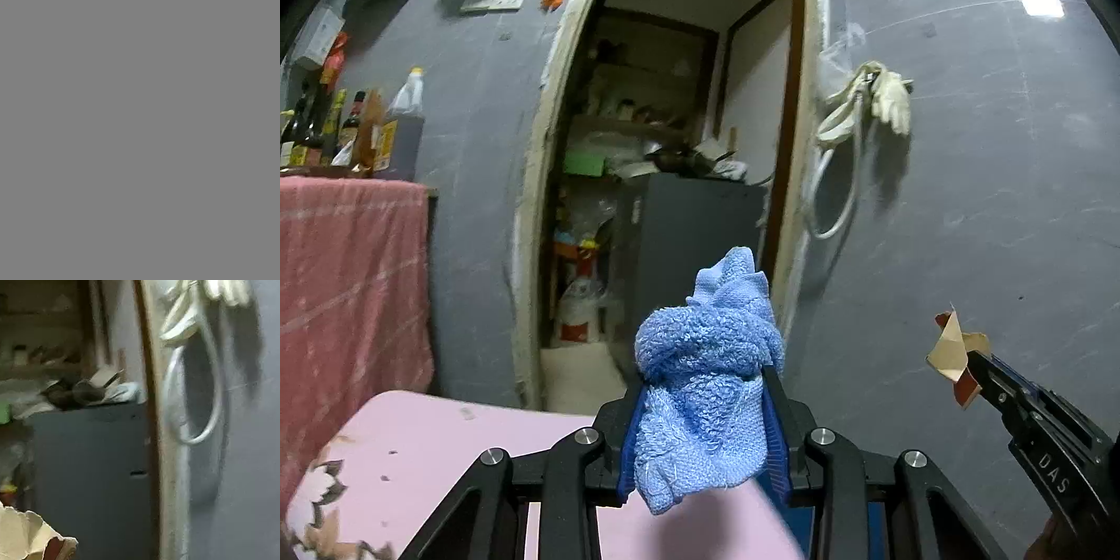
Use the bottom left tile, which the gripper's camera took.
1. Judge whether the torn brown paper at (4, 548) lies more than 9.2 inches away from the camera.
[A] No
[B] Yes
[A]
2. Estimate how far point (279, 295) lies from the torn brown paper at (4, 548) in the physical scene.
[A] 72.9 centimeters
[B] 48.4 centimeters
[A]
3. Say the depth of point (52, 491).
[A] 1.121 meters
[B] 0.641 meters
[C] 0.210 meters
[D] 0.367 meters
[A]
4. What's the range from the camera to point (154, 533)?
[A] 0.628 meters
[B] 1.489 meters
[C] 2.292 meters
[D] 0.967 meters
[D]
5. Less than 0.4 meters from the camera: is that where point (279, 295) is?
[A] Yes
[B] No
[B]
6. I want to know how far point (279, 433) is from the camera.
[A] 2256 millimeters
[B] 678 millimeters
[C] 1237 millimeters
[B]
